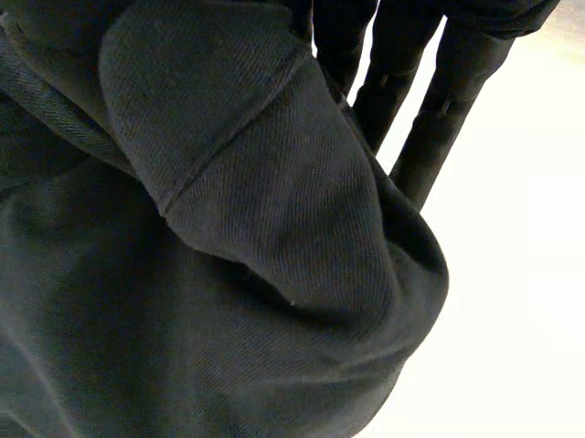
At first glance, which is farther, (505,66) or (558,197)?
(505,66)

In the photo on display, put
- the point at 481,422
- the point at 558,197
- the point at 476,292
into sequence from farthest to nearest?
the point at 558,197, the point at 476,292, the point at 481,422

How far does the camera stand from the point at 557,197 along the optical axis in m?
0.621

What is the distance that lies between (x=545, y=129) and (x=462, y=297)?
1.452 feet

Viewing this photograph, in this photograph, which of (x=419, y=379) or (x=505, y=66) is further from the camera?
(x=505, y=66)

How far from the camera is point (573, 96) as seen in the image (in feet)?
2.540

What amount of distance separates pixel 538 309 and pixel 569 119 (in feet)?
1.512

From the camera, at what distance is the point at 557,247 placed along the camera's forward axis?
1.854 ft

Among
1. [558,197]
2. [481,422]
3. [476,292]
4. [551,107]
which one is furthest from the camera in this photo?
[551,107]

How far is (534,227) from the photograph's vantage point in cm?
58.4

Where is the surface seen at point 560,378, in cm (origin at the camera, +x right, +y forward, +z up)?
(35.0, 46.0, -20.9)

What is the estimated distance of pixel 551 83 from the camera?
79.4 cm

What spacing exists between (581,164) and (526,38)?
15.90 inches

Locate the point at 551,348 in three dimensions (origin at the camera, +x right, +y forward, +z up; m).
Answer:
(0.353, 0.480, -0.178)

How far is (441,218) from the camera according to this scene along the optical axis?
22.78 inches

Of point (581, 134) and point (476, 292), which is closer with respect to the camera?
point (476, 292)

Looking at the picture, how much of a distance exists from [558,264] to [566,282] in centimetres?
3.0

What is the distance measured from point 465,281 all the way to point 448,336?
0.091 m

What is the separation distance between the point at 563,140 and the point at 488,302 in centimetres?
42.0

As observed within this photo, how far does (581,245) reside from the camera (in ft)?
1.873

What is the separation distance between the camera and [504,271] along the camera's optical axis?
1.759 feet

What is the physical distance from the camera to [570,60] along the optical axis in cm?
84.5

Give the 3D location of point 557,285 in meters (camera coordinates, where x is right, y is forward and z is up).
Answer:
(0.399, 0.531, -0.103)
